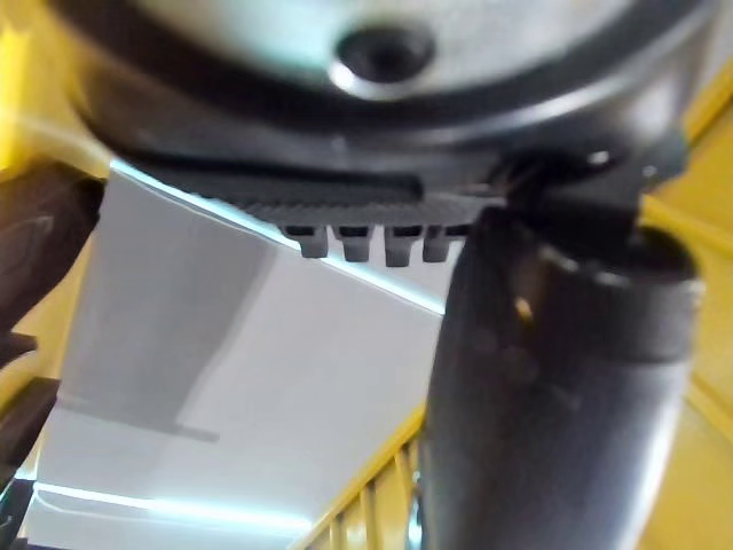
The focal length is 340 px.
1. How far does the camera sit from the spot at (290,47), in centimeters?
It's 5.3 centimeters away.
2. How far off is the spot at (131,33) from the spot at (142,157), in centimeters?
Best guess: 1.9 centimeters.
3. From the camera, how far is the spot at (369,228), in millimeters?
91 millimeters from the camera.
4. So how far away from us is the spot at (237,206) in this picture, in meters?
Somewhere near 0.073 meters.
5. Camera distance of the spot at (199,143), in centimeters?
6.0 centimeters.
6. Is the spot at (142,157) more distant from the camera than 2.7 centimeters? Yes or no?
Yes
